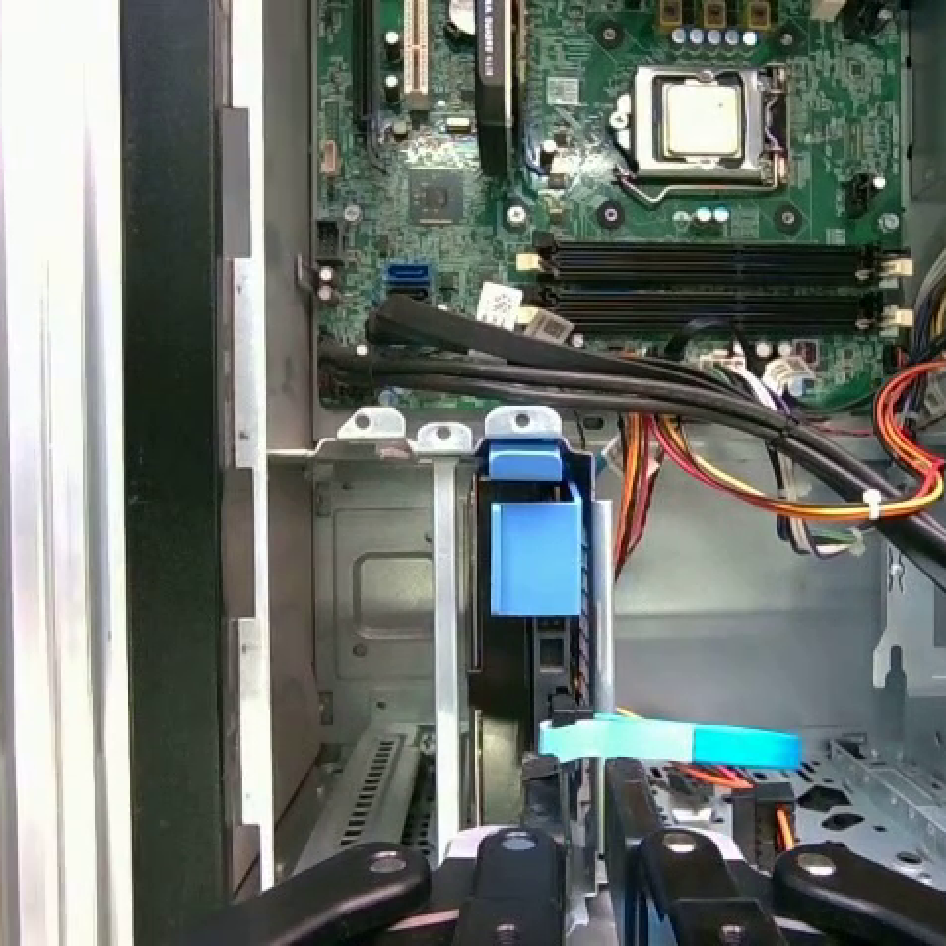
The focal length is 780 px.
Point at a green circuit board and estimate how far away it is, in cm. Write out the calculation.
Location: (377, 211)
Edges: (318, 170), (899, 170)
Size in pixels = 899 − 318 = 581 px
Real size ≈ 24.3 cm
Distance from the camera = focal length × real size ÷ size in pixels = 780 × 24.3 ÷ 581 = 32.6 cm
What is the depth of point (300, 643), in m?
0.297
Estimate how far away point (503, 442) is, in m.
0.181
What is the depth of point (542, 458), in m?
0.174
